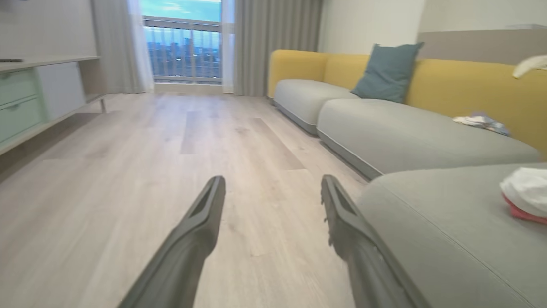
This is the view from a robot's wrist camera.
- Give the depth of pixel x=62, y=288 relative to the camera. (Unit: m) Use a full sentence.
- From where the picture was taken, pixel x=62, y=288 is about 0.65 metres away.
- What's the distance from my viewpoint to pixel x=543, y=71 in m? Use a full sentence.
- Pixel x=543, y=71 is at a depth of 1.07 metres.
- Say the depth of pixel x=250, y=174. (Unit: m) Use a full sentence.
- In this image, the depth of pixel x=250, y=174 is roughly 1.33 metres.
